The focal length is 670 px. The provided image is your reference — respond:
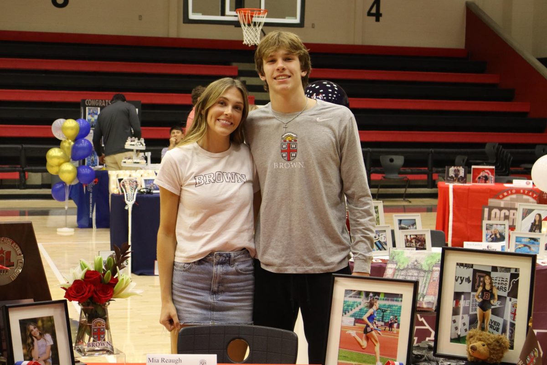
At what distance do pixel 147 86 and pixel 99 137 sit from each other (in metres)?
4.03

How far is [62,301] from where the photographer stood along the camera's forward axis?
1.63m

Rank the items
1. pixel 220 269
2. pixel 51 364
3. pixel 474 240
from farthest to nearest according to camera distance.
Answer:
pixel 474 240 → pixel 220 269 → pixel 51 364

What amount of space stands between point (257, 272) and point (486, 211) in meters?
2.63

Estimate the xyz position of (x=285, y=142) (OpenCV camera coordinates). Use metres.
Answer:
(0.04, -0.12, 2.06)

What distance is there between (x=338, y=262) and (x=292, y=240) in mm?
167

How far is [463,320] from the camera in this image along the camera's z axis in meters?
1.76

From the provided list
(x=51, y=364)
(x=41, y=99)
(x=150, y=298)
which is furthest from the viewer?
(x=41, y=99)

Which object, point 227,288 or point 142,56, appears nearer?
point 227,288

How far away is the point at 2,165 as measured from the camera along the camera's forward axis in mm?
10820

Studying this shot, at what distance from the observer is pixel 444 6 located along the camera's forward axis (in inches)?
569

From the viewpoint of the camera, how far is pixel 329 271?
209cm

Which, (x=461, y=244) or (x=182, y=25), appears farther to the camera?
(x=182, y=25)

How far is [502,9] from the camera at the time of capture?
14609 mm

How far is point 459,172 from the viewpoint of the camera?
6957mm

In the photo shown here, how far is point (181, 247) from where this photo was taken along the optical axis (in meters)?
2.10

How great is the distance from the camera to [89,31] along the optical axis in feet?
42.8

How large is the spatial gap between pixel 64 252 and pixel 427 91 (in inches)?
343

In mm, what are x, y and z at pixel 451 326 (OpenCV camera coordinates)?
(467, 378, 1763)

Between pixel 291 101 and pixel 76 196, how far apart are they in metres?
6.29

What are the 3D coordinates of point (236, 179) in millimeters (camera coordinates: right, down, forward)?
(-114, -9, 2088)

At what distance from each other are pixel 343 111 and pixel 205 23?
23.2ft

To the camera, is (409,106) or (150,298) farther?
(409,106)
